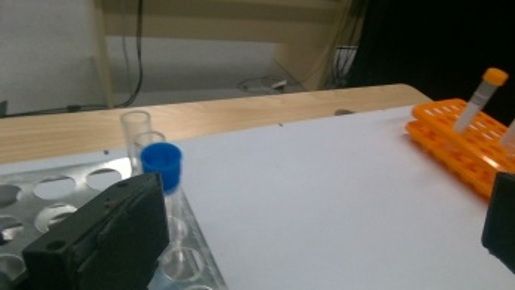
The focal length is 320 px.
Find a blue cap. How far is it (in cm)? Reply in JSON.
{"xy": [161, 155], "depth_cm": 13.1}
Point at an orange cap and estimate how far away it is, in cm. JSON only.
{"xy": [494, 76], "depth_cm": 35.5}
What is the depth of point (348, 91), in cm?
59.0
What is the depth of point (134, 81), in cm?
149.9
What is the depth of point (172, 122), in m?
0.396
